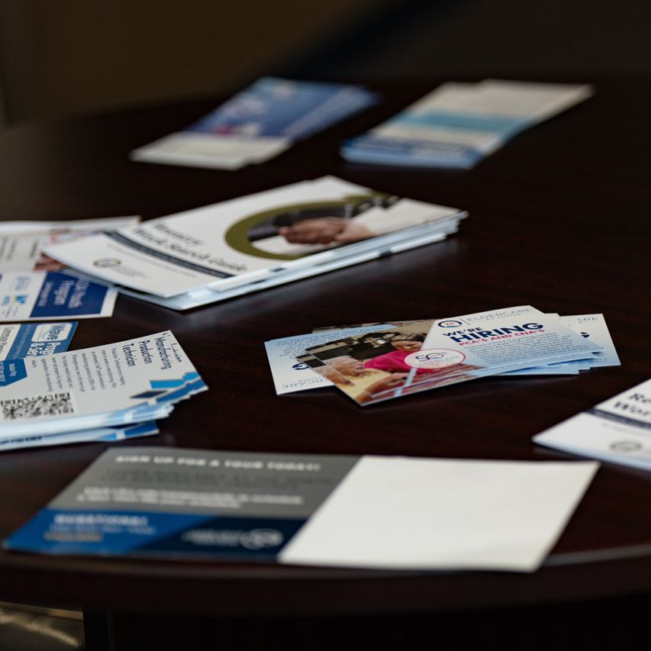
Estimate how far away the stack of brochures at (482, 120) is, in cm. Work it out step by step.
Edge pixels: (340, 153), (591, 90)
Actual size ≈ 21.9 cm
Size in the image = √((591 − 340)² + (153 − 90)²) = 259 px
Focal length ≈ 4140 px
Depth = focal length × actual size / size in the image = 4140 × 21.9 / 259 = 350.1 cm
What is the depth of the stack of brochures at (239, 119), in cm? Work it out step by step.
Edge pixels: (131, 159), (375, 97)
Actual size ≈ 22.0 cm
Size in the image = √((375 − 131)² + (159 − 97)²) = 252 px
Depth = focal length × actual size / size in the image = 4140 × 22.0 / 252 = 361.4 cm
